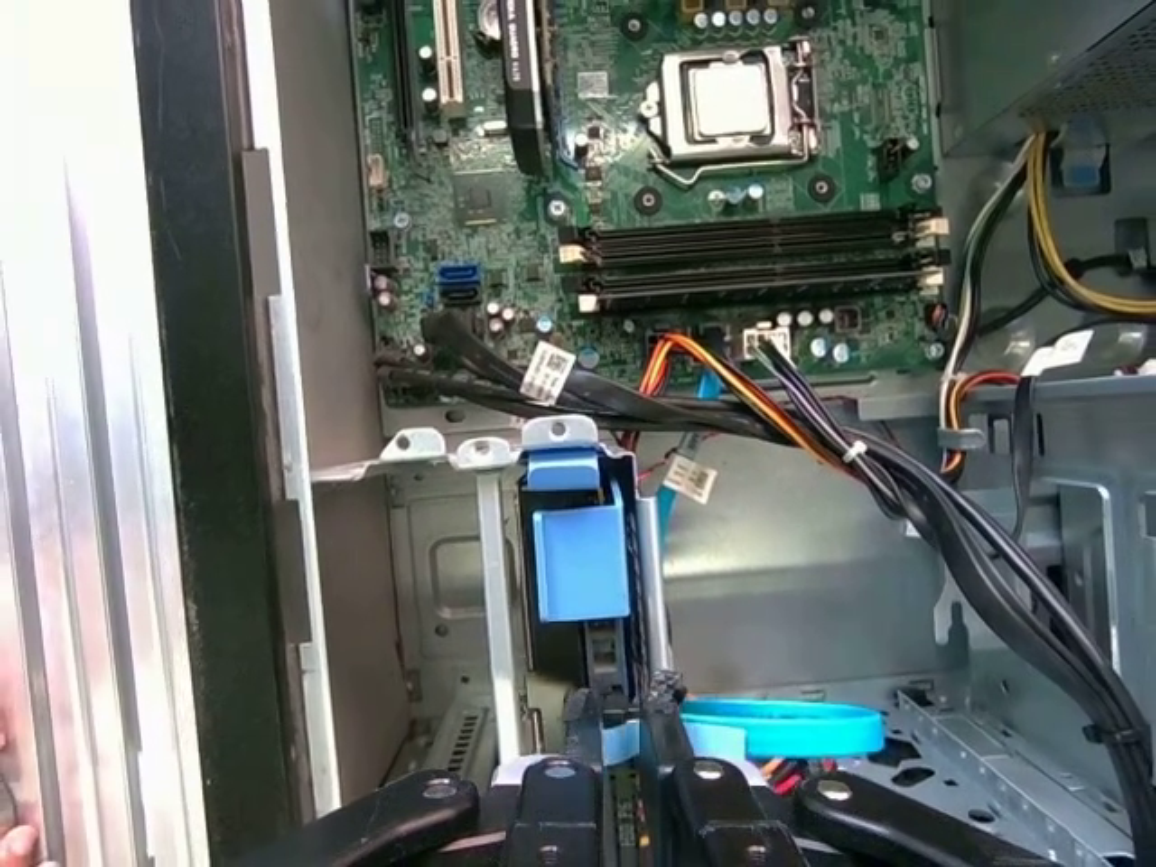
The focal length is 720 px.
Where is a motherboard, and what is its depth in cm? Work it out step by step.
Location: (600, 176)
Edges: (367, 192), (936, 192)
Apparent size = 936 - 367 = 569 px
True size: about 24.4 cm
Distance from the camera = focal length * true size / apparent size = 720 * 24.4 / 569 = 30.9 cm
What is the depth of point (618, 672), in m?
0.173
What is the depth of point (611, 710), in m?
0.165
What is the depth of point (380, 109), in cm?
30.2
